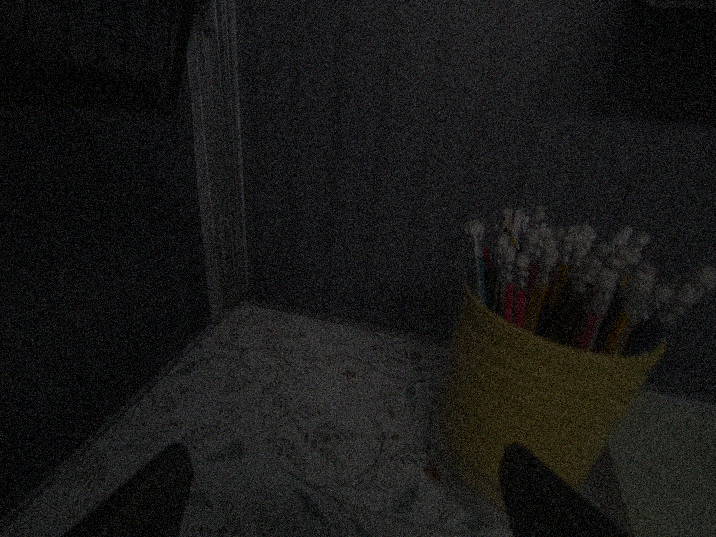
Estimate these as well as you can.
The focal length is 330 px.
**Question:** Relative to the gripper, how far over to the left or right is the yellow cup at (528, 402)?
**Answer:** 10.7 cm right

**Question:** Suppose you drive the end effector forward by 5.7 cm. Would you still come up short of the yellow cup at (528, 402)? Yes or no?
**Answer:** Yes

